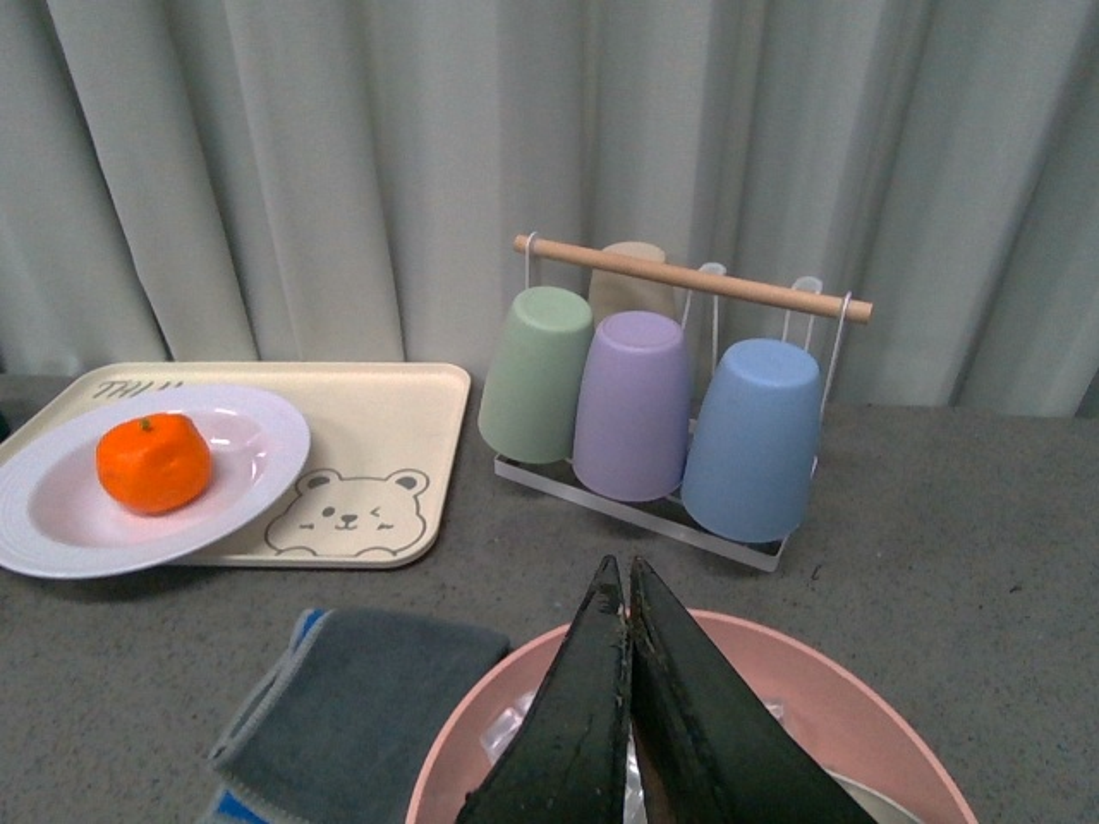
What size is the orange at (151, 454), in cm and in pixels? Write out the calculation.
Actual span ≈ 6.9 cm
Opposite edges: (142, 418), (165, 510)
Span in the image = √((165 - 142)² + (510 - 418)²) = 95 px
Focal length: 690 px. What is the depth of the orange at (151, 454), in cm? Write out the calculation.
Distance from the camera = focal length × actual span / span in the image = 690 × 6.9 / 95 = 50.1 cm
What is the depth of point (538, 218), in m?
0.580
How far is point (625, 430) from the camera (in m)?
0.425
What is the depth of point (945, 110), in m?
0.547
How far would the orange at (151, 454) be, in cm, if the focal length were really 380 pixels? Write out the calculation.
Distance from the camera = focal length × actual span / span in the image = 380 × 6.9 / 95 = 27.6 cm
